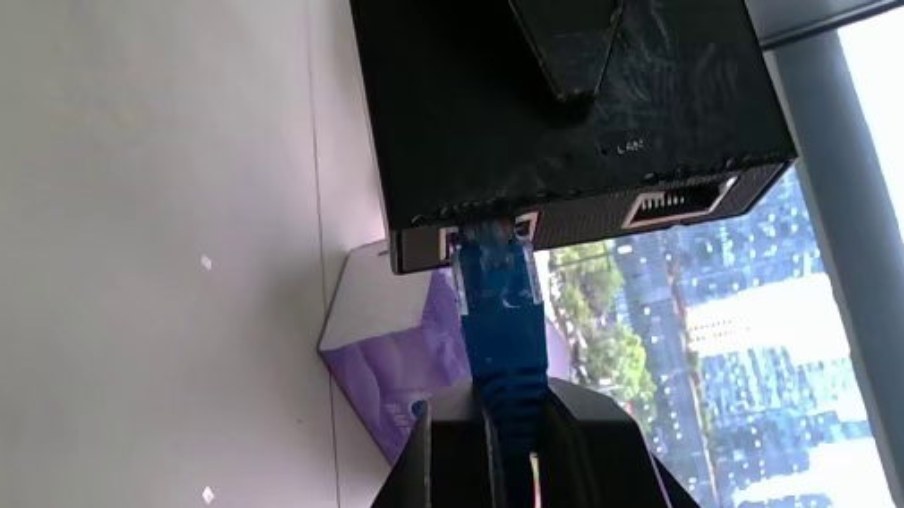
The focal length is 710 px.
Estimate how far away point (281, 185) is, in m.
0.365
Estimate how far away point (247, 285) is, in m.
0.318
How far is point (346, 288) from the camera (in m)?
0.386
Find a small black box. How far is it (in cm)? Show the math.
Location: (677, 138)
Opposite edges: (370, 116), (760, 48)
Apparent size = sqrt((760 - 370)^2 + (116 - 48)^2) = 396 px
Physical size: about 5.6 cm
Distance from the camera = focal length * physical size / apparent size = 710 * 5.6 / 396 = 10.0 cm
